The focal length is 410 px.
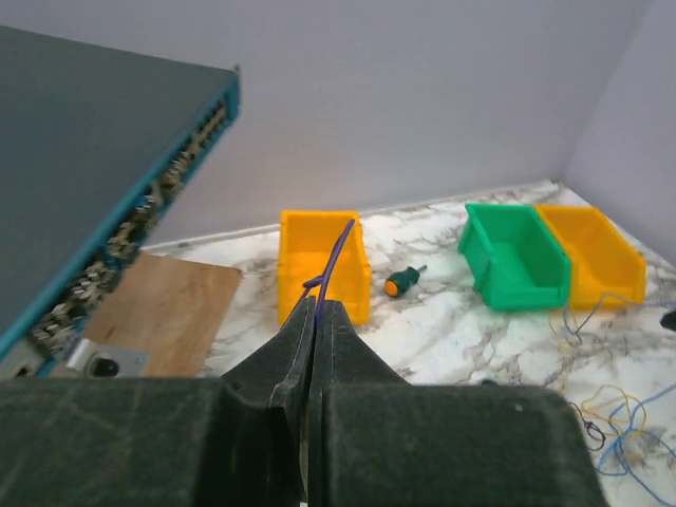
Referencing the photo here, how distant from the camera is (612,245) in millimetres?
663

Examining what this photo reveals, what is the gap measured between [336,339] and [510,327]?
560 millimetres

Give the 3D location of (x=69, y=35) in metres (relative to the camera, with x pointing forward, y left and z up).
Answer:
(0.457, 0.303, 0.249)

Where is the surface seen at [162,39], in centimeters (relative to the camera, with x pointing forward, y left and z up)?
(49.2, 21.5, 26.3)

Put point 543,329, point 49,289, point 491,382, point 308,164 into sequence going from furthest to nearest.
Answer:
point 308,164, point 543,329, point 491,382, point 49,289

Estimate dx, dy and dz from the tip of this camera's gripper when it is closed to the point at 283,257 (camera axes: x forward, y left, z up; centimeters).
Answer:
(40.9, 7.1, 2.1)

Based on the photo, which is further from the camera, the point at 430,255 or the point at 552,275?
the point at 430,255

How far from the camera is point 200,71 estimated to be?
1.250 feet

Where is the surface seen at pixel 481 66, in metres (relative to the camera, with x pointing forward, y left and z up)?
(0.674, -0.230, 0.316)

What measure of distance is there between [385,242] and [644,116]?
538mm

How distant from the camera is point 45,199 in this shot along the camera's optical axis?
0.240 meters

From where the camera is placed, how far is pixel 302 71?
1.897 ft

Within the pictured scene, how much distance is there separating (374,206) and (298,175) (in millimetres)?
177

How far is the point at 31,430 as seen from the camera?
31 millimetres

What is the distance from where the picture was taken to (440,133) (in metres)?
0.739

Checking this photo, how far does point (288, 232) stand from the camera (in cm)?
64.9

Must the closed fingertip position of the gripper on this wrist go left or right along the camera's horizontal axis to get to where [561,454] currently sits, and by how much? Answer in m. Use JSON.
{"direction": "right", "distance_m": 0.022}

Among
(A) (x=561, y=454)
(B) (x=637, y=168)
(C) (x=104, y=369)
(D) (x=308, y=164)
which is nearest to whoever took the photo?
(A) (x=561, y=454)

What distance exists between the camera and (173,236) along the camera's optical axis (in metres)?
0.683

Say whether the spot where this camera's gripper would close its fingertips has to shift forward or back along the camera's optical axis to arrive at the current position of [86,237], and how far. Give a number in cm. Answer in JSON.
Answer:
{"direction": "forward", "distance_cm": 7.6}

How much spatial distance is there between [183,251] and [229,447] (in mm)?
670

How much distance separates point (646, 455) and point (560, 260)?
0.263 meters

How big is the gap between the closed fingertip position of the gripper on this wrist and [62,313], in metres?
0.150

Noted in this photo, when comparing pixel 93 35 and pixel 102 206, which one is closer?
pixel 102 206

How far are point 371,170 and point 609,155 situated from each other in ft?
1.649

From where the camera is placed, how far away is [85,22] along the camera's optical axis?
0.456 metres
